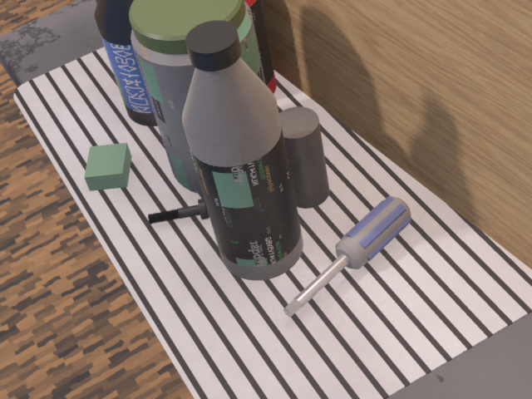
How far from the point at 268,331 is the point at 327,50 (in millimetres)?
216

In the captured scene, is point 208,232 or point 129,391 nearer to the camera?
point 208,232

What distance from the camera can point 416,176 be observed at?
0.69 meters

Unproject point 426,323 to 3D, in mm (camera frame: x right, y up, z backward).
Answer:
(102, -79, -610)

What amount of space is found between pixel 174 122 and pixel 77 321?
3.136 feet

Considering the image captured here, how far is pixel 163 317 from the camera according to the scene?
0.65 metres

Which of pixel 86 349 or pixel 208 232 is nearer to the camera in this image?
pixel 208 232

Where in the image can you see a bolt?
[180, 213]

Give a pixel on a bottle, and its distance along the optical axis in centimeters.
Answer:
(240, 157), 56.9 centimeters

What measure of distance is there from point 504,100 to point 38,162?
1.40m

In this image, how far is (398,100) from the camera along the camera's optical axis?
0.66 metres

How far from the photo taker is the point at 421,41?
0.59m

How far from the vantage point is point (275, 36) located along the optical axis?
30.24 inches

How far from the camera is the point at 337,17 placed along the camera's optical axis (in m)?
0.67

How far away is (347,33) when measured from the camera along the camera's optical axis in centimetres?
66.7

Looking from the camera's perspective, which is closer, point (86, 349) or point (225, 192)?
point (225, 192)

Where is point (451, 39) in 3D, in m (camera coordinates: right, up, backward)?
(0.109, 0.094, -0.564)

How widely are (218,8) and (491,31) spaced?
7.24 inches

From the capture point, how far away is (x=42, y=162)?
182.7 centimetres
